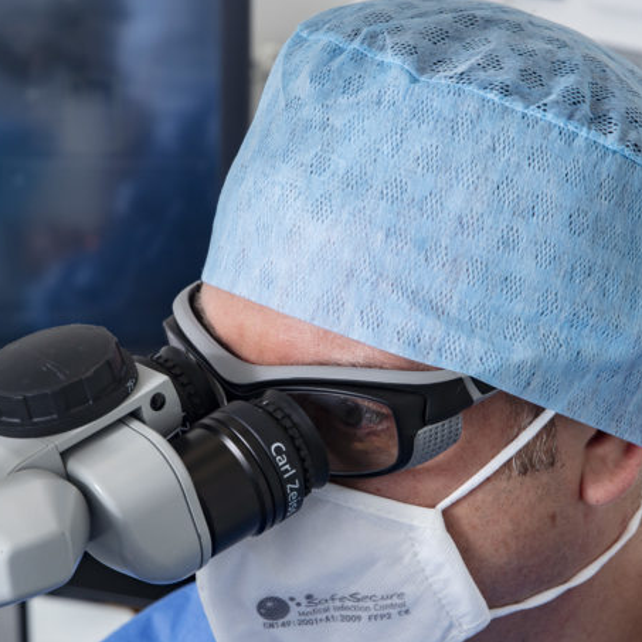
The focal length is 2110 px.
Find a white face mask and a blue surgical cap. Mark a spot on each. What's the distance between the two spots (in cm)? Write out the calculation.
White face mask: at (359, 588), depth ≈ 102.1 cm
Blue surgical cap: at (478, 204), depth ≈ 97.0 cm
Offset across the image ≈ 18.9 cm
Depth offset = 102.1 - 97.0 = 5.1 cm
Distance = √(offset across the image² + depth offset²) = √(18.9² + 5.1²) = 19.6 cm
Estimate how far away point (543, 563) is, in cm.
103.4
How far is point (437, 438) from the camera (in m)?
0.979
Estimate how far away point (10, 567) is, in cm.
81.5
